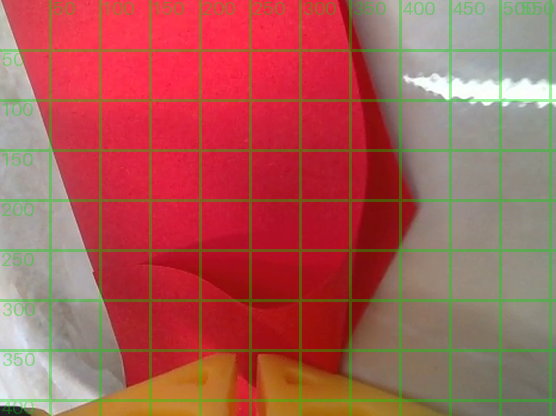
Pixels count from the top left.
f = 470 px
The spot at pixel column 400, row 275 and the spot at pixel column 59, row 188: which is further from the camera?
the spot at pixel column 59, row 188
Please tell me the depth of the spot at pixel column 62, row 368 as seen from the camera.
16.2 centimeters
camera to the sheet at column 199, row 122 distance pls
8.7 centimeters
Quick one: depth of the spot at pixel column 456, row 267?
6.4 centimeters
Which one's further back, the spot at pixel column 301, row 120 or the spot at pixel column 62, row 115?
the spot at pixel column 62, row 115
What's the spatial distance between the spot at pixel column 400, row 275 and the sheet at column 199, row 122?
4.5 centimeters
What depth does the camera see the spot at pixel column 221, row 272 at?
9.4 centimeters
